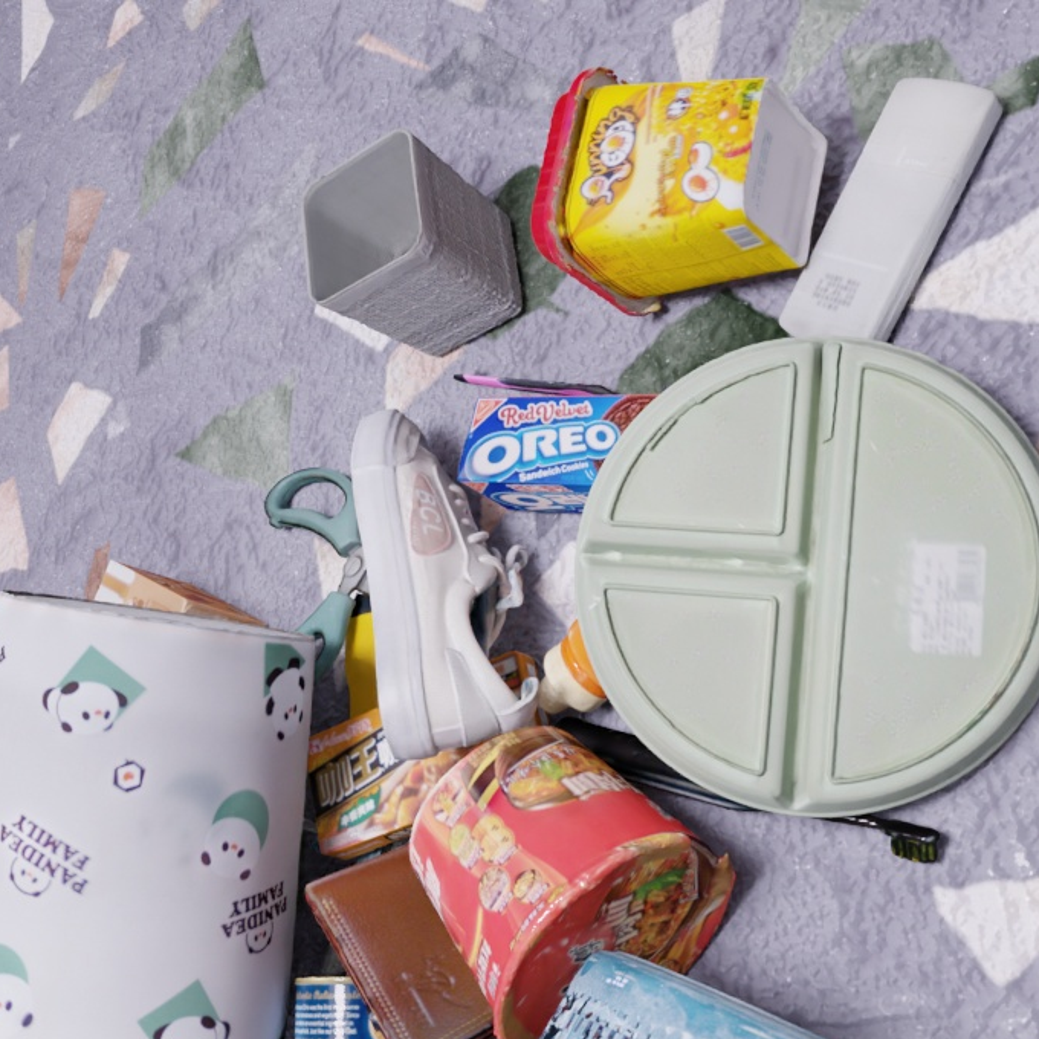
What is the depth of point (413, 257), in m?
0.83
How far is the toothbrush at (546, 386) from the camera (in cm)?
83.7
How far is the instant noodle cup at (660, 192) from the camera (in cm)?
75.4
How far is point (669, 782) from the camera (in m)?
0.69
